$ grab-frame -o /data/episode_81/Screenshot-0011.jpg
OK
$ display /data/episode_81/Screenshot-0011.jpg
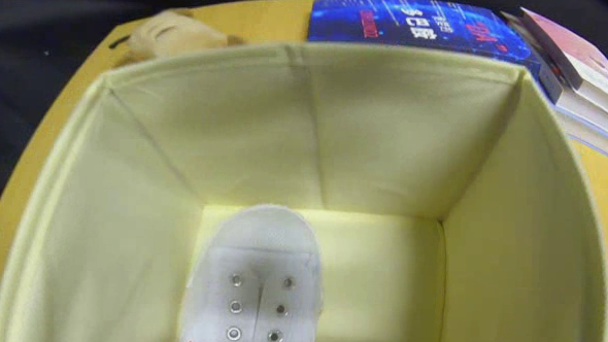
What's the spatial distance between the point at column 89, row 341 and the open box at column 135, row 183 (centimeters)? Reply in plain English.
The point at column 89, row 341 and the open box at column 135, row 183 sit about 9.8 centimeters from each other.
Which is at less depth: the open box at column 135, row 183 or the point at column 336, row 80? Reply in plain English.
In the depth comparison of the open box at column 135, row 183 and the point at column 336, row 80, the closer one is the point at column 336, row 80.
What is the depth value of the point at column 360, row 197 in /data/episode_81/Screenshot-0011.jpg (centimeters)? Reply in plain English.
From the lens, the point at column 360, row 197 in /data/episode_81/Screenshot-0011.jpg is about 24.1 centimeters away.
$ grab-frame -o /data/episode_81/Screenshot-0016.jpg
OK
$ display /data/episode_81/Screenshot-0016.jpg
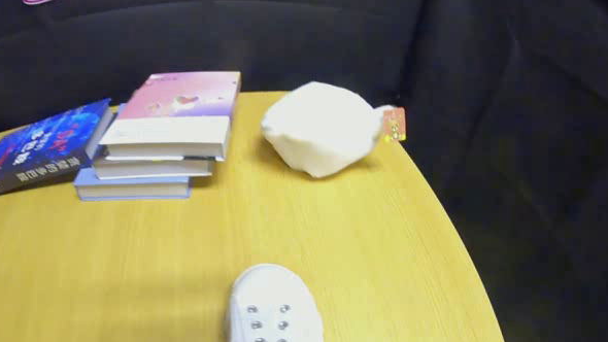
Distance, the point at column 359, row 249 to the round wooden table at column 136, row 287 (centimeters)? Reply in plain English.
The distance from the point at column 359, row 249 to the round wooden table at column 136, row 287 is 25.9 centimeters.
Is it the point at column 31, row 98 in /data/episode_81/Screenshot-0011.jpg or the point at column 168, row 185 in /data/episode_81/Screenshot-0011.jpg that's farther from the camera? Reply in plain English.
Looking at the point at column 31, row 98 in /data/episode_81/Screenshot-0011.jpg and the point at column 168, row 185 in /data/episode_81/Screenshot-0011.jpg, the one further back is the point at column 31, row 98 in /data/episode_81/Screenshot-0011.jpg.
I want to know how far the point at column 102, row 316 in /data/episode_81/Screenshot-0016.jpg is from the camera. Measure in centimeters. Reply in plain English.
The point at column 102, row 316 in /data/episode_81/Screenshot-0016.jpg appears at a camera distance of 27.2 centimeters.
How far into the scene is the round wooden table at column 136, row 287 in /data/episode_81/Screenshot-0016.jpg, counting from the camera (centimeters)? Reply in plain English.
Relative to the camera, the round wooden table at column 136, row 287 in /data/episode_81/Screenshot-0016.jpg sits at a depth of 30.9 centimeters.
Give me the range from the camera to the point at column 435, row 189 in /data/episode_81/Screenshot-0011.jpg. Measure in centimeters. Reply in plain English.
The point at column 435, row 189 in /data/episode_81/Screenshot-0011.jpg is at a depth of 21.7 centimeters.
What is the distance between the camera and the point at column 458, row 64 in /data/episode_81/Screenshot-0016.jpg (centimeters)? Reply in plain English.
Looking through the camera, the point at column 458, row 64 in /data/episode_81/Screenshot-0016.jpg is about 80.5 centimeters away.
